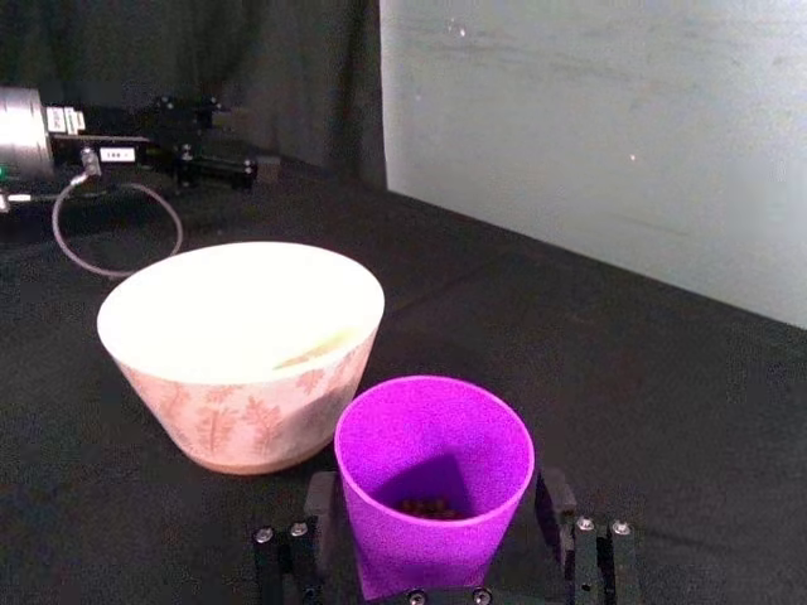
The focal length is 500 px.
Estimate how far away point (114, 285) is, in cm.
39.9
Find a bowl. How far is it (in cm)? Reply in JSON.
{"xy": [241, 417], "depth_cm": 20.1}
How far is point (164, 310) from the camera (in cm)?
26.9
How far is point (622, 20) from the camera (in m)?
0.659
